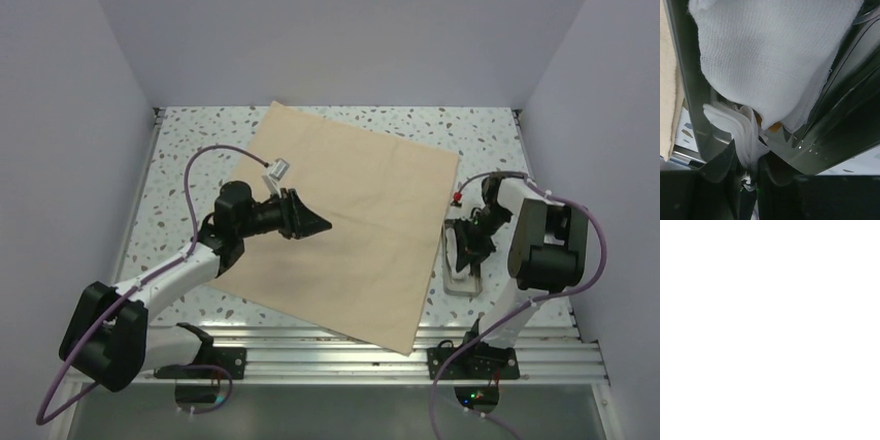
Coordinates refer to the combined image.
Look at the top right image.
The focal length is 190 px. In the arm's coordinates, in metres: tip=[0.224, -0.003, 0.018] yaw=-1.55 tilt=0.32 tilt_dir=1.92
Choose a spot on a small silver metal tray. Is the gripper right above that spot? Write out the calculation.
Small silver metal tray: pixel (688, 94)
Spot straight below the gripper: (752, 127)
Error right in the picture: about -0.026 m
Error up in the picture: about 0.063 m
Picture right, in the arm's axes = (cos(yaw), sin(yaw)) = (cos(-1.55), sin(-1.55)) = (0.021, -1.000)
Picture up, in the arm's axes = (-sin(yaw), cos(yaw)) = (1.000, 0.021)
Move = error right * picture right + error up * picture up = -0.026 * (0.021, -1.000) + 0.063 * (1.000, 0.021) = (0.062, 0.027) m
Target = tip + move = (0.224, -0.003) + (0.062, 0.027) = (0.286, 0.024) m
Distance to move = sqrt(0.062^2 + 0.027^2) = 0.068 m
Lined up (within 0.02 m)? 0.068 >= 0.02, so no
